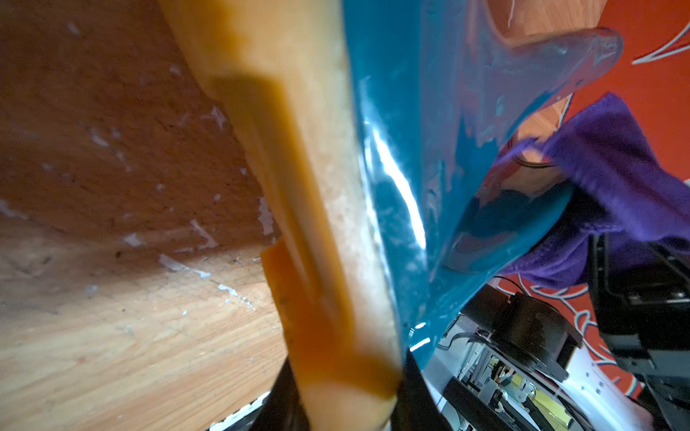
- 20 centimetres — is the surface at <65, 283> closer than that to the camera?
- Yes.
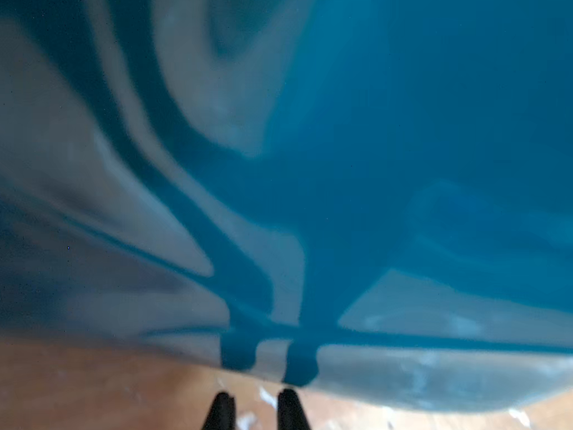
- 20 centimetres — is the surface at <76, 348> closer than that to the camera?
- Yes.
